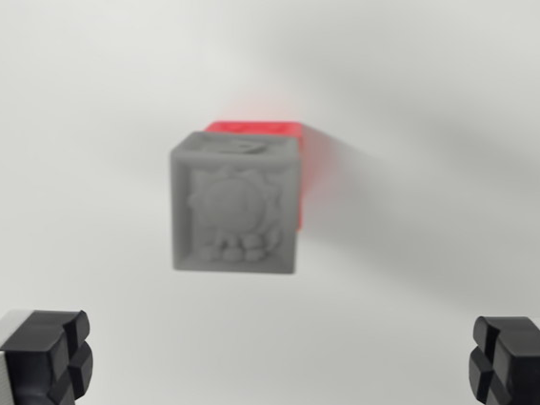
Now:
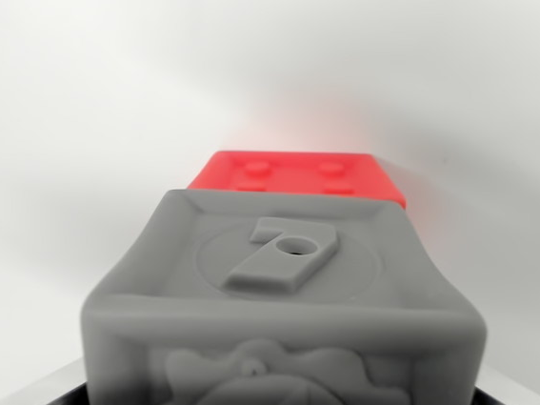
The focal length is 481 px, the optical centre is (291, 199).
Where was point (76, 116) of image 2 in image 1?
[138, 104]
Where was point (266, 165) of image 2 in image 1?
[240, 126]
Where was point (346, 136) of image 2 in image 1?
[284, 112]
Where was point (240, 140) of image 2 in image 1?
[226, 115]
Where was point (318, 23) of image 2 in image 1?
[266, 51]
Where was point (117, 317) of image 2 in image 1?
[181, 161]
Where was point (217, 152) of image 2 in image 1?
[215, 121]
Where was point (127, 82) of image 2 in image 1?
[165, 85]
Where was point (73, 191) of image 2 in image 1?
[135, 145]
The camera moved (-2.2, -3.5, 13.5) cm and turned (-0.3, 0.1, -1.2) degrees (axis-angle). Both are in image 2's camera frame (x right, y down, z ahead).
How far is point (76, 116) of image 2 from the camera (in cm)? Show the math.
Match in image 1: (138, 104)
Lens distortion: small
Without the rotation = (138, 104) rotated by (0.3, -0.1, 1.2) degrees = (139, 98)
Disparity in x = 139 - 76 = 63 px
Pixels from centre = 139 - 291 = -152 px
Depth = (focal length * move right - pixels from centre * move ahead) / disparity = (481 * (-2.2) - (-152) * 13.5) / 63 = (-1058.2 - (-2052)) / 63 = 993.8 / 63 = 15.8 cm
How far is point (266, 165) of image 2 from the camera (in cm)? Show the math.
Match in image 1: (240, 126)
Lens distortion: small
Without the rotation = (240, 126) rotated by (0.3, -0.1, 1.2) degrees = (241, 122)
Disparity in y = 122 - 165 = -43 px
Pixels from centre = 122 - 199 = -77 px
Depth = (focal length * move down - pixels from centre * move ahead) / disparity = (481 * (-3.5) - (-77) * 13.5) / (-43) = (-1683.5 - (-1039.5)) / (-43) = -644 / (-43) = 15.0 cm
